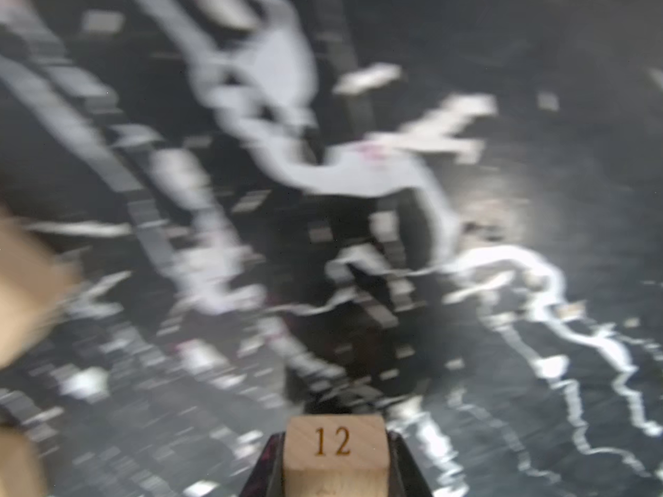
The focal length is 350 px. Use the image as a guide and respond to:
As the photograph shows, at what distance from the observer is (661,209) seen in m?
0.08

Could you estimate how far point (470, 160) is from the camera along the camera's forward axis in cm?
7.6

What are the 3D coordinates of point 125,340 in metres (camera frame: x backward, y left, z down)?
(-0.104, 0.059, 0.025)

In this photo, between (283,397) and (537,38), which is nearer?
(537,38)

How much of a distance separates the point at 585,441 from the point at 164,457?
0.13m

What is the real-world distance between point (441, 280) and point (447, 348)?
20 millimetres

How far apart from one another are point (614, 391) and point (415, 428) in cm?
5.6

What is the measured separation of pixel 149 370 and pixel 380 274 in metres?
0.07

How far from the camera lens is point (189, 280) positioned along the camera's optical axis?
94 millimetres

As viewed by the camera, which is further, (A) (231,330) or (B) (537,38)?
(A) (231,330)

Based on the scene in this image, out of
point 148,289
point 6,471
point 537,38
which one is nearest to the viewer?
point 537,38

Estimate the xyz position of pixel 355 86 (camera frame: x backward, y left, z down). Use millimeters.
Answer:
(-72, -5, -31)

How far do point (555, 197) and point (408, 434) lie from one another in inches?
2.96

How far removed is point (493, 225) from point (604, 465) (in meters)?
0.09

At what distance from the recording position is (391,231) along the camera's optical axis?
84 mm

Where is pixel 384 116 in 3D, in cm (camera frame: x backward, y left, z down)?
(-7.4, -1.1, -2.6)

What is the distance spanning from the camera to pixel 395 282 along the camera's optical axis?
0.09 m

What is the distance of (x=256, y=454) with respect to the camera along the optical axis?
11.7 centimetres

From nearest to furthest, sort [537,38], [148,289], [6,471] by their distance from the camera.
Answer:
[537,38] → [148,289] → [6,471]

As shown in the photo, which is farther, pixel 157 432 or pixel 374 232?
pixel 157 432

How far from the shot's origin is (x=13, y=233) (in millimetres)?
92

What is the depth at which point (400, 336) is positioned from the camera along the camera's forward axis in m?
0.10

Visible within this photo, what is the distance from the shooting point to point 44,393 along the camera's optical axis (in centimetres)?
11.5
